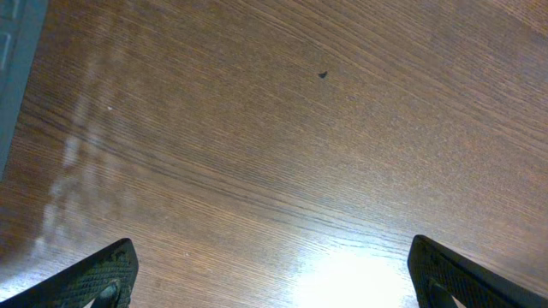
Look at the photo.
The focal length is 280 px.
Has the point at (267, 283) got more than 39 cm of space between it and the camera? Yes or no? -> No.
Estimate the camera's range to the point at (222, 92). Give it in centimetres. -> 25.4
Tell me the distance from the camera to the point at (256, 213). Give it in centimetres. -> 28.1
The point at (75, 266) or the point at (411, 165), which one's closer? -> point at (75, 266)
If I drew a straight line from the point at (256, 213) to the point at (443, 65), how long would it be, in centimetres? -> 23.5
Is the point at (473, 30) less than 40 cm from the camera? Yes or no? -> Yes.
